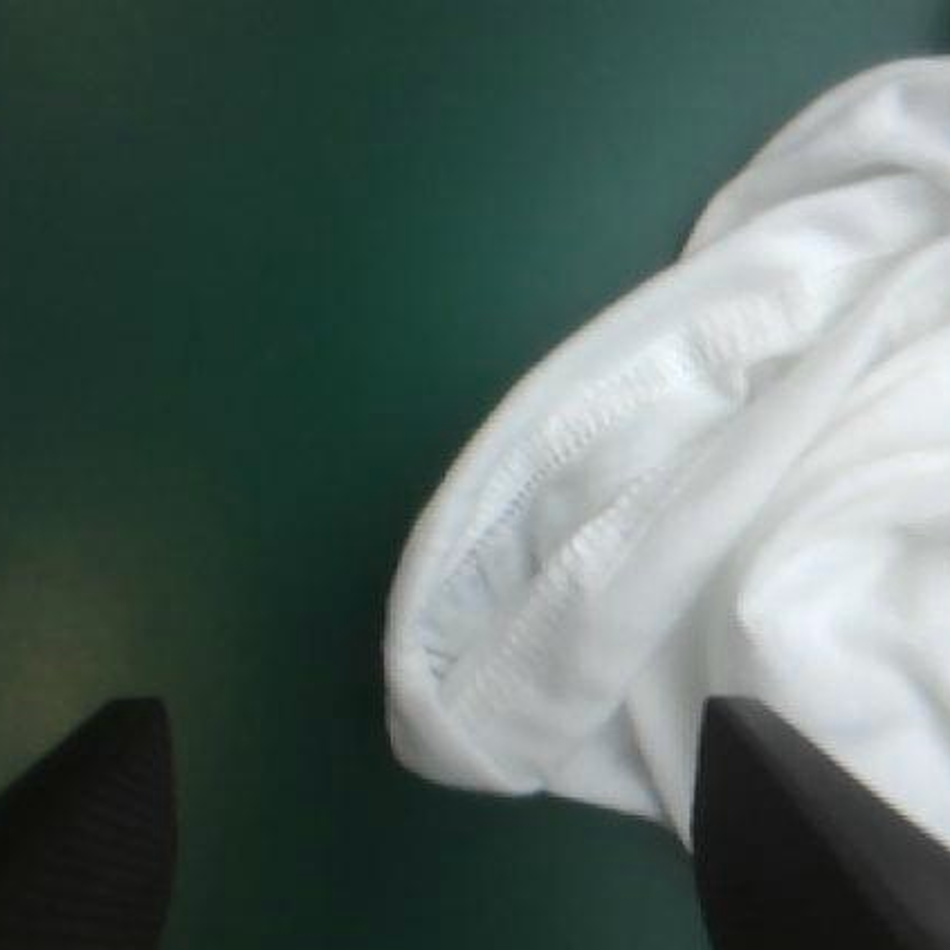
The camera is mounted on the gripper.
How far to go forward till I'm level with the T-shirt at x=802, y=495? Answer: Around 1.9 inches.
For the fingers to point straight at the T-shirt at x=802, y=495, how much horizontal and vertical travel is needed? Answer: 2.0 inches right / 0.5 inches up.
